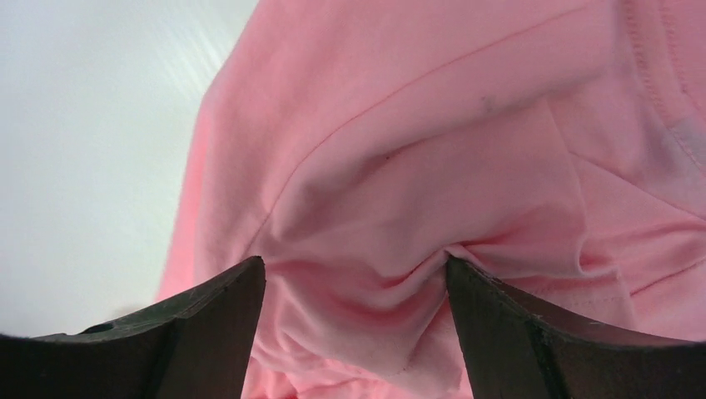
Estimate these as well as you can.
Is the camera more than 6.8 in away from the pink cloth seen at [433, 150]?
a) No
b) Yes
a) No
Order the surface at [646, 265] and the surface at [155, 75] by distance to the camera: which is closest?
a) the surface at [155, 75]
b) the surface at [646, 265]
b) the surface at [646, 265]
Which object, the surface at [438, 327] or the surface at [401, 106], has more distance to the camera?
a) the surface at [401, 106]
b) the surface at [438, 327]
b) the surface at [438, 327]
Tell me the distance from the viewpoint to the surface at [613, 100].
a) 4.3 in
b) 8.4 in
a) 4.3 in
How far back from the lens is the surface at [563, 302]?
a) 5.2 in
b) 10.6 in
a) 5.2 in
